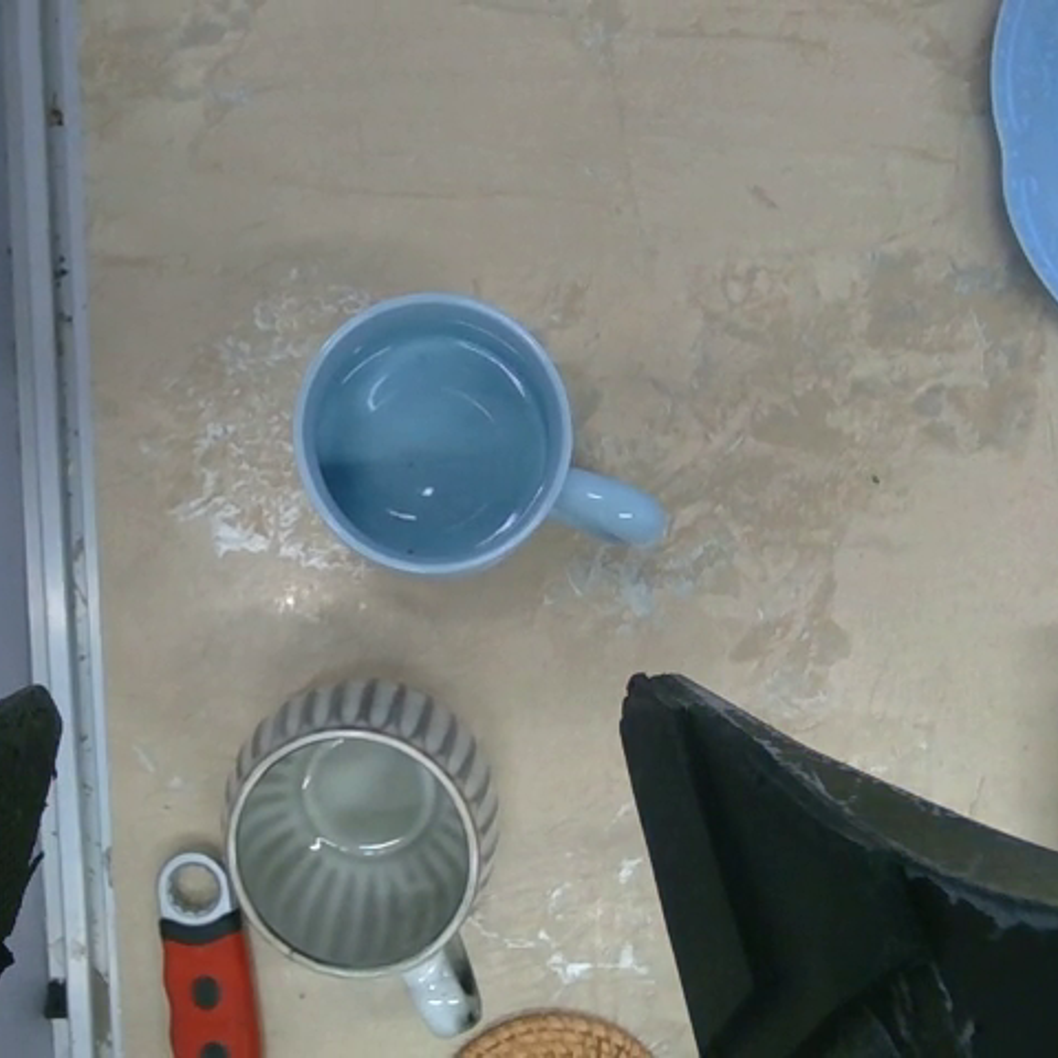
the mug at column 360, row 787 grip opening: 8.9 cm
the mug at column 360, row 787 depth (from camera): 37.9 cm
